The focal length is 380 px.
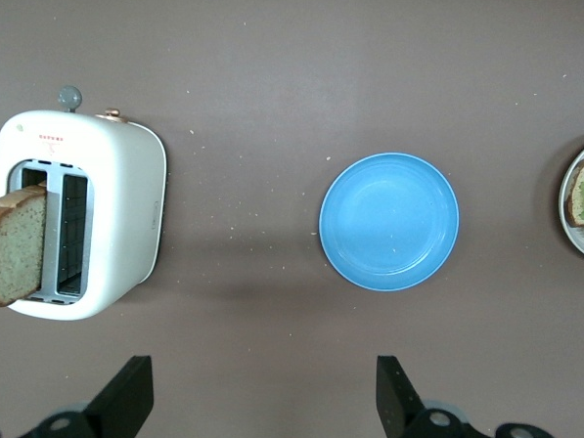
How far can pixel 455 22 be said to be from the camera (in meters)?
0.522

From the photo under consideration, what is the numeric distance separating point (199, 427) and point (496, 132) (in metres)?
0.643

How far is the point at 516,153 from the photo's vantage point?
1.804ft

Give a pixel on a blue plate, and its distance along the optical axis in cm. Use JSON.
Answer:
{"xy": [388, 221], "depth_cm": 55.2}

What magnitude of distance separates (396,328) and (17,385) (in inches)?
23.61

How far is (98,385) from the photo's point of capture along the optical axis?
0.589 metres

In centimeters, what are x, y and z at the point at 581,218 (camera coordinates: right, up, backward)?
(41.8, 0.1, -54.5)

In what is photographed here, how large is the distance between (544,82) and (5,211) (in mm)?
673

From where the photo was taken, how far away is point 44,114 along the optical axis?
1.225 feet

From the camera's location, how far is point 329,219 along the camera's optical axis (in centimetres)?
54.2

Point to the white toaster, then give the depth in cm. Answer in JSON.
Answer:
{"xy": [120, 206], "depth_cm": 40.0}

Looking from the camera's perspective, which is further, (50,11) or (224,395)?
(224,395)

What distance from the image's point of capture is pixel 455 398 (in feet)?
1.981

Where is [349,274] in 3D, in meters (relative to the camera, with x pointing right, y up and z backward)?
(0.084, -0.081, -0.553)

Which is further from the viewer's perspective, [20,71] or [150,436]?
[150,436]

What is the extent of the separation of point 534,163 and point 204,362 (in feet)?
1.897

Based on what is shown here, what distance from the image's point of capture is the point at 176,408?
59.7 centimetres

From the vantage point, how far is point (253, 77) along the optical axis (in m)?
0.526
